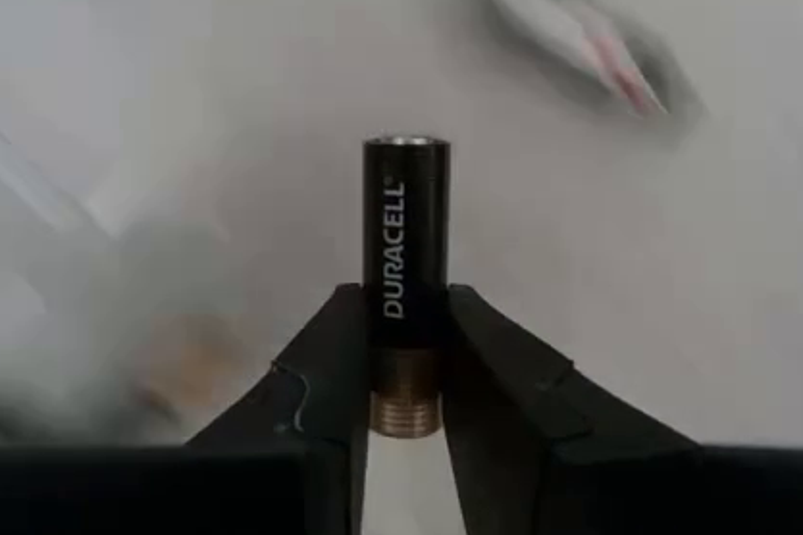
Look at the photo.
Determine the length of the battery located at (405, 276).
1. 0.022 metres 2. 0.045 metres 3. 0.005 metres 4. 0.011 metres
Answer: 2
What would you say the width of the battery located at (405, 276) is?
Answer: 0.012 metres
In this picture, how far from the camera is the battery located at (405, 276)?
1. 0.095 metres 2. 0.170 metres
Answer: 1
